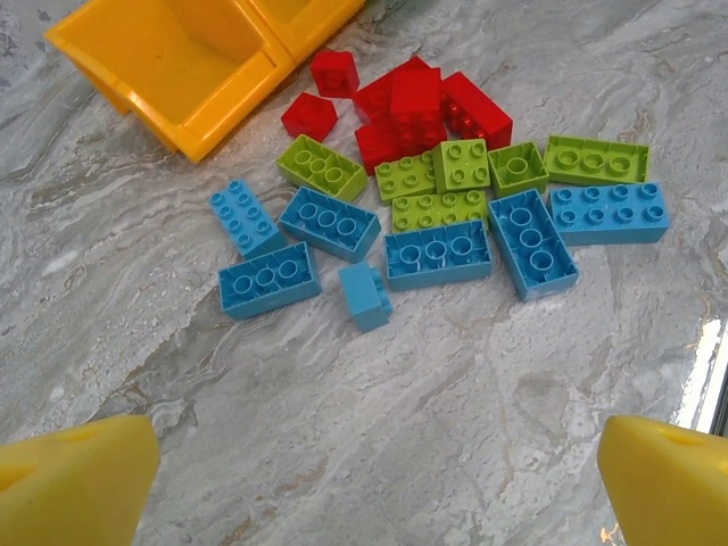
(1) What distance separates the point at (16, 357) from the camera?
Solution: 33.4 cm
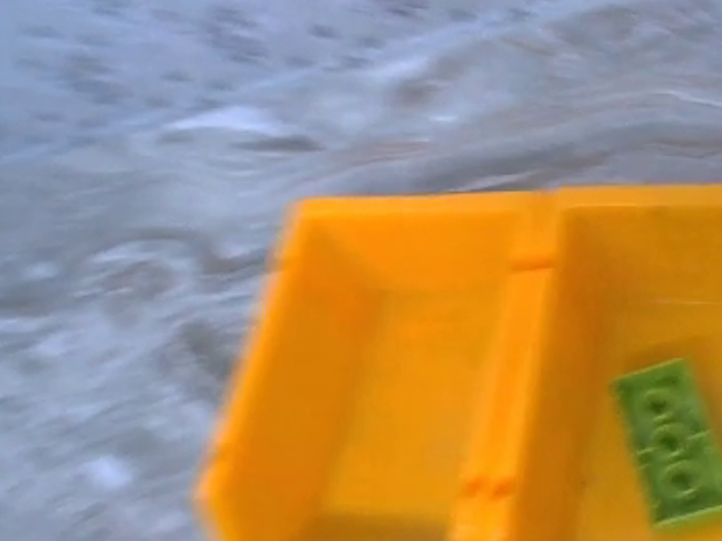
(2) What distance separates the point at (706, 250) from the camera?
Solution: 30.9 cm
